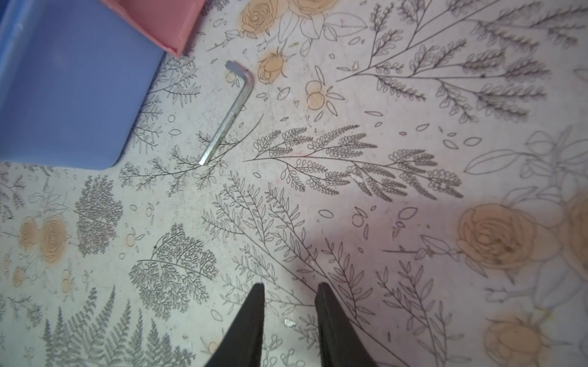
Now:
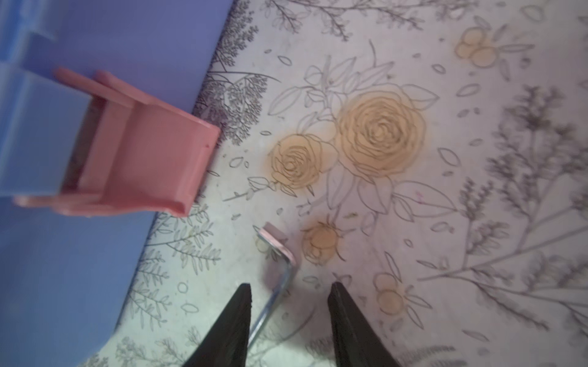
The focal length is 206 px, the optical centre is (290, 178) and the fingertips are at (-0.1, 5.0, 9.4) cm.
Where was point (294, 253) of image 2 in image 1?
[251, 77]
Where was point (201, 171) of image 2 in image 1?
[191, 23]
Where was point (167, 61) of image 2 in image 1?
out of view
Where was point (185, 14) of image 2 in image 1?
out of view
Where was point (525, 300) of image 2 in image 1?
[410, 81]
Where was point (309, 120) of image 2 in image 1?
out of view
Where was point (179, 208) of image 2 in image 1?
[174, 50]
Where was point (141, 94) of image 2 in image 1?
out of view
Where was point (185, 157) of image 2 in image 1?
[180, 8]
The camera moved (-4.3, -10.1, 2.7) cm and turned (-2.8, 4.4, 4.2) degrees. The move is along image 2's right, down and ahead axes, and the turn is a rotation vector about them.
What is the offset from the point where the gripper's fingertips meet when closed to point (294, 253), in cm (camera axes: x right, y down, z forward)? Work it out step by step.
In image 1: (251, 77)
Lens distortion: small
Without the rotation = (251, 77) rotated by (2.8, -4.4, -4.2) degrees = (225, 66)
Shift in y = 66 − 253 = -187 px
Pixels from centre = 66 − 178 = -112 px
Depth = (focal length × move down − pixels from centre × move ahead) / shift = (206 × (-10.1) − (-112) × 2.7) / (-187) = (-2080.6 − (-302.4)) / (-187) = -1778.2 / (-187) = 9.5 cm
Right of the camera ≈ 0.2 cm
Down from the camera ≈ 3.2 cm
Offset = (right, down, depth) − fingertips = (0.2, 3.2, 9.5) − (-0.1, 5.0, 9.4) = (0.3, -1.8, 0.1) cm
If I closed now, would that point be between the fingertips? maybe
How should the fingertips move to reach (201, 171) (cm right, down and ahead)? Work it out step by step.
In image 1: (191, 23)
Lens distortion: small, but non-square pixels can throw off triangulation
Depth ≈ 10.8 cm
Right of the camera = (x − centre x) × depth / focal length = (201 − 290) × 10.8 / 206 = -4.7 cm
Down from the camera = (y − centre y) × depth / focal length = (171 − 178) × 10.8 / 206 = -0.4 cm
Offset = (right, down, depth) − fingertips = (-4.7, -0.4, 10.8) − (-0.1, 5.0, 9.4) = (-4.6, -5.4, 1.4) cm
If I closed now, would that point be between the fingertips? no
